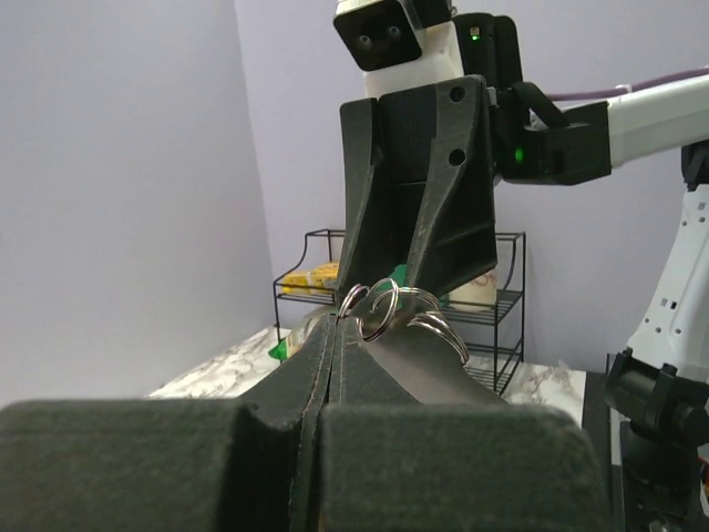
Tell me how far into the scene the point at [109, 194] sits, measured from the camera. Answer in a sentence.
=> The camera sees the point at [109, 194] at a depth of 72.1 centimetres.
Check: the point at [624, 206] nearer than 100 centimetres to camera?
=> yes
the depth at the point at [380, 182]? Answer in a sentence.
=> The point at [380, 182] is at a depth of 23.9 centimetres.
